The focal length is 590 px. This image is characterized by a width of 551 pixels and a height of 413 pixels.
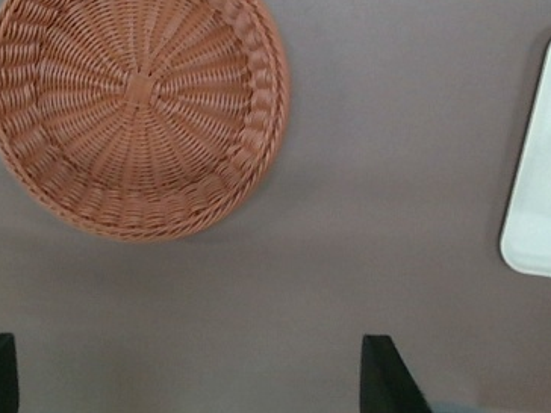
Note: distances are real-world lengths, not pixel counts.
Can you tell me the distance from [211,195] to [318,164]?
0.391 ft

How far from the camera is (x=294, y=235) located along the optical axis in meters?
0.641

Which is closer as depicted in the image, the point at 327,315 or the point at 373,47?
the point at 373,47

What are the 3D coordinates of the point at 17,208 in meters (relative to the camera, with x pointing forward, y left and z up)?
(0.623, 0.281, -0.002)

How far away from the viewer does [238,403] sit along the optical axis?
697 mm

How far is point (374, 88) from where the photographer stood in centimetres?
59.9

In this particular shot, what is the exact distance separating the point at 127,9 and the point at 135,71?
0.061m

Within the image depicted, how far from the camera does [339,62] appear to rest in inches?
23.25

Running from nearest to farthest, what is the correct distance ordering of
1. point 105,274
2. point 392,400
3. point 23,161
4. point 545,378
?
point 392,400
point 23,161
point 105,274
point 545,378

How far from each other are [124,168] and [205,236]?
114mm

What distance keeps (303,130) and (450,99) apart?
0.153 m

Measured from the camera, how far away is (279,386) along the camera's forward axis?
0.692m

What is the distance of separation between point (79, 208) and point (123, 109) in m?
0.109

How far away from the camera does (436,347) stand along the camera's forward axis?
68.3 cm

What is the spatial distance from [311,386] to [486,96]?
1.224 feet

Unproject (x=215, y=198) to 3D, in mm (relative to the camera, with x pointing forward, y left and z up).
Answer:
(583, 60, 8)

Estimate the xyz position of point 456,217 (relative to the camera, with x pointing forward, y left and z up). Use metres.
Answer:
(0.641, -0.191, -0.010)

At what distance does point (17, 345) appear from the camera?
66.9 centimetres

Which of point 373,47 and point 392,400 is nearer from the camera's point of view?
point 392,400

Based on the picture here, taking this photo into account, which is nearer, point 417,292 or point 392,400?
point 392,400

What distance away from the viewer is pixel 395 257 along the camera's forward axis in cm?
65.2

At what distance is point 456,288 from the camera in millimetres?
664

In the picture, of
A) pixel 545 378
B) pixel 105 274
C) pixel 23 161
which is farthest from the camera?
pixel 545 378
